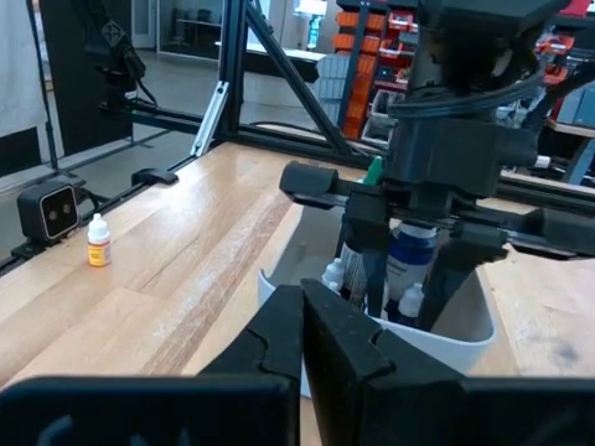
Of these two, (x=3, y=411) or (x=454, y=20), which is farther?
(x=454, y=20)

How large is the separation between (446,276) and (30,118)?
8.787 feet

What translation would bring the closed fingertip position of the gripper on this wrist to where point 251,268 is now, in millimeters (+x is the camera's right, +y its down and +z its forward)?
(-46, 25, 278)

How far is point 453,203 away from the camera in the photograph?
0.244m

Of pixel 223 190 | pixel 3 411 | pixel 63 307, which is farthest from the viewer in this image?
pixel 223 190

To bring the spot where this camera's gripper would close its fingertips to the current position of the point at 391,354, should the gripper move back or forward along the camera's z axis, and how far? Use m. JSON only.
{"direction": "back", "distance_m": 0.043}

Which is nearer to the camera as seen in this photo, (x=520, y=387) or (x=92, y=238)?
(x=520, y=387)

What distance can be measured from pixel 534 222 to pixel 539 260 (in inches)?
12.31

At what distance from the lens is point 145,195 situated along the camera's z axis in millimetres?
493

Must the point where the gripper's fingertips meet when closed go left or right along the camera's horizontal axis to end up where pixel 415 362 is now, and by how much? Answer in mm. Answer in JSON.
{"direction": "right", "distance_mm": 18}

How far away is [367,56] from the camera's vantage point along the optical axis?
2.396 m

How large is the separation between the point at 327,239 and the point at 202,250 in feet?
0.415

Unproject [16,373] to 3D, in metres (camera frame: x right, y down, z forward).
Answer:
(-0.179, 0.096, 0.238)

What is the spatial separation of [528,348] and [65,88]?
2.836 metres

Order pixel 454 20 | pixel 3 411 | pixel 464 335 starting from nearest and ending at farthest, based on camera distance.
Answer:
pixel 3 411 < pixel 454 20 < pixel 464 335

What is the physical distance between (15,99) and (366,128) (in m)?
2.011

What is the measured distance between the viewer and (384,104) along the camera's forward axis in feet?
7.426

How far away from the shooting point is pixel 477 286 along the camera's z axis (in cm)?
27.7

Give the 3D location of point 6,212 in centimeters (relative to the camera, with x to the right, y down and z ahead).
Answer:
(-148.6, -5.4, 190.7)

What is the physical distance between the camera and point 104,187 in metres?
2.330

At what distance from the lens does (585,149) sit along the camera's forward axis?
7.382 feet

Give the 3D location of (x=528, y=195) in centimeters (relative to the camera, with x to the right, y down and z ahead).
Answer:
(36.5, -4.4, 67.0)

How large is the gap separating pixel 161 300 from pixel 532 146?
0.274 metres

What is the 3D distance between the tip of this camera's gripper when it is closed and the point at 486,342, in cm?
14.6

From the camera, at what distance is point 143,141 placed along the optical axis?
312.8 centimetres

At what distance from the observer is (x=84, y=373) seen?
0.255m
